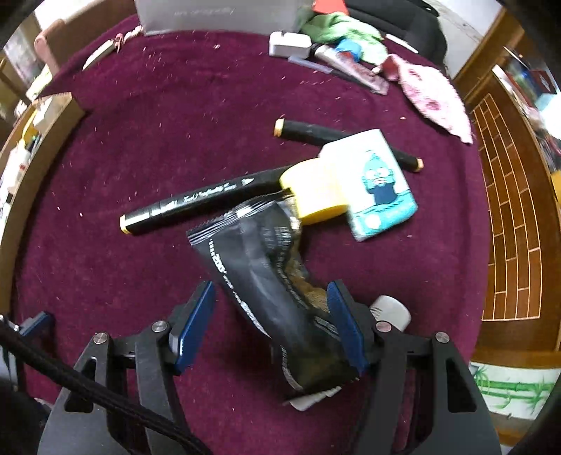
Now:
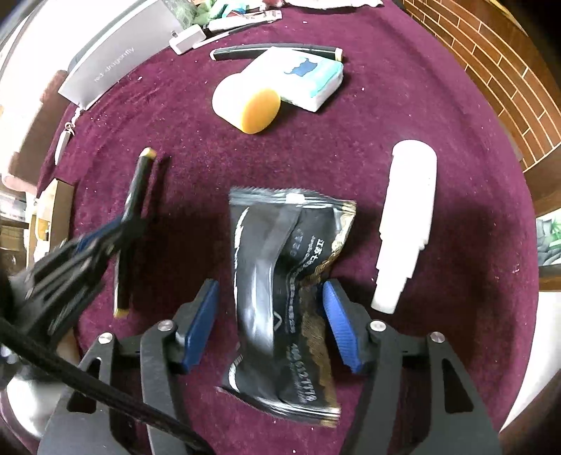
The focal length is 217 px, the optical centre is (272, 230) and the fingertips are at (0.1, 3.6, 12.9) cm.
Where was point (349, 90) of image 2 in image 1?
[399, 231]
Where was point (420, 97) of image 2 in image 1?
[442, 268]
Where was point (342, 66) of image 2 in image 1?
[412, 211]
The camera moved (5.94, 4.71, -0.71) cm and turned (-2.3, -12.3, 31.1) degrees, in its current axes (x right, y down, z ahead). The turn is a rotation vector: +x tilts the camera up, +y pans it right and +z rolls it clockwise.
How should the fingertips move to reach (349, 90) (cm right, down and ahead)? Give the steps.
Same point in image 1: (399, 231)
Lens distortion: significant, but it mostly cancels in the depth
With the camera's turn undone = (399, 231) rotated by (2.3, 12.3, -31.1) degrees = (446, 131)
Shift in x = 446 - 349 = 97 px
Pixels from centre = 446 - 272 = 174 px
Depth = (focal length * move right - pixels from centre * move ahead) / shift = (217 * 5.94 - 174 * (-0.71)) / 97 = (1288.98 - (-123.54)) / 97 = 1412.52 / 97 = 14.6 cm
Right of the camera: about 6.4 cm
Down from the camera: about -11.8 cm
Offset = (right, down, depth) - fingertips = (6.4, -11.8, 14.6) - (0.1, 3.6, 12.9) = (6.3, -15.4, 1.7) cm
Between the fingers? no
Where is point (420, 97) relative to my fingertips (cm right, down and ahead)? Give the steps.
Same point in image 1: (442, 268)
Lens distortion: too large to triangulate
Depth: about 13.0 cm
Right of the camera: about 13.0 cm
Down from the camera: about -11.7 cm
Offset = (right, down, depth) - fingertips = (13.0, -11.7, 13.0) - (0.1, 3.6, 12.9) = (12.9, -15.3, 0.1) cm
Between the fingers? no
